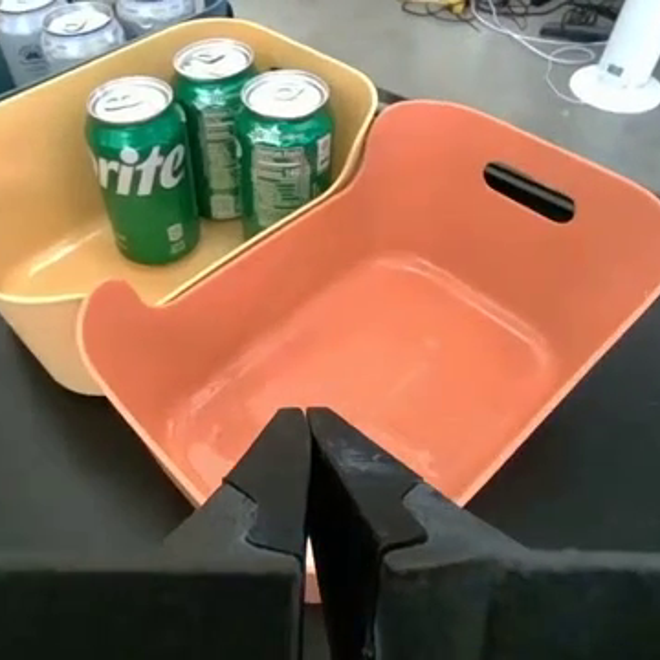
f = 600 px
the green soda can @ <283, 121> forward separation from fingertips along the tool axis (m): 0.282
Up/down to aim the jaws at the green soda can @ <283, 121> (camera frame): up
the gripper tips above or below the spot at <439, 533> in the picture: above
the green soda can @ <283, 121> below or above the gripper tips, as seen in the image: above
